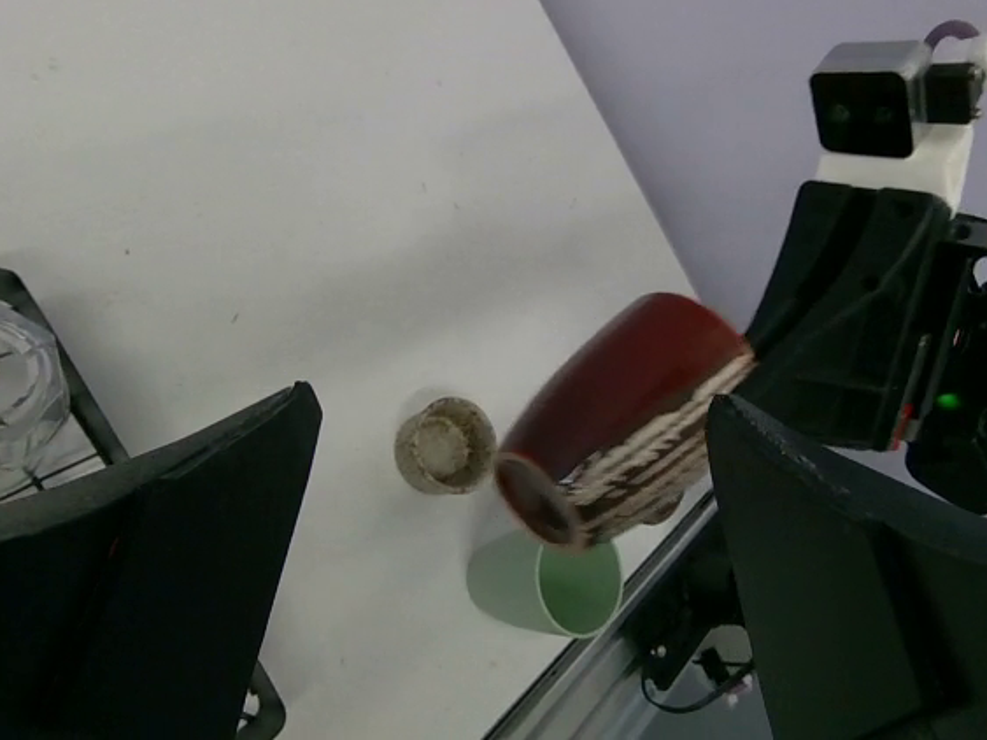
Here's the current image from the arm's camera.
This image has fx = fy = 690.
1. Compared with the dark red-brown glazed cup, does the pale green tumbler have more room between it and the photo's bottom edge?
no
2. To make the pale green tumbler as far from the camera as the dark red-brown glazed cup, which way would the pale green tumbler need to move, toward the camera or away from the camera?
toward the camera
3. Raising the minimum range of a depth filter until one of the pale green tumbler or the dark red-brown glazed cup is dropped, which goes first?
the dark red-brown glazed cup
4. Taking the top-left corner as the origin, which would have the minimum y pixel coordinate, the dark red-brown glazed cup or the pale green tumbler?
the dark red-brown glazed cup
